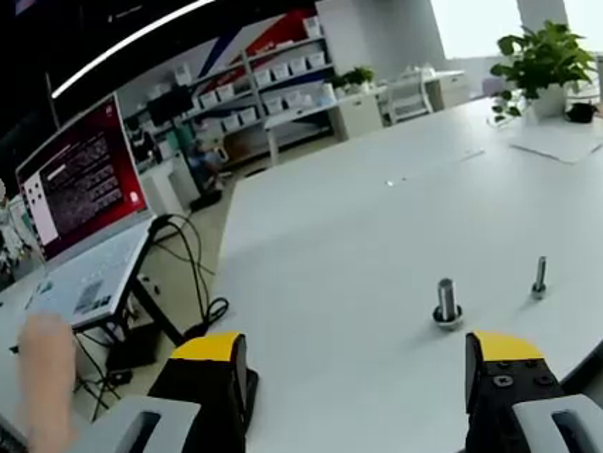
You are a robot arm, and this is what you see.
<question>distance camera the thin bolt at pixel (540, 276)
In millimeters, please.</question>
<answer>The camera sees the thin bolt at pixel (540, 276) at a depth of 271 mm.</answer>
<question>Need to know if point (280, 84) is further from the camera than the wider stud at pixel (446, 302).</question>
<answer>Yes</answer>
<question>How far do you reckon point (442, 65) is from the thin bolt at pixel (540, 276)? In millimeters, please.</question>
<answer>The direct distance between point (442, 65) and the thin bolt at pixel (540, 276) works out to 4496 mm.</answer>
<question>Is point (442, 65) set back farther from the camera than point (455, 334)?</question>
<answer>Yes</answer>
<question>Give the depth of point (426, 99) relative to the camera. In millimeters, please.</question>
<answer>The image puts point (426, 99) at a depth of 2908 mm.</answer>
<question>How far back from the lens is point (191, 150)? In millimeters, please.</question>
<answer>Looking through the camera, point (191, 150) is about 4112 mm away.</answer>
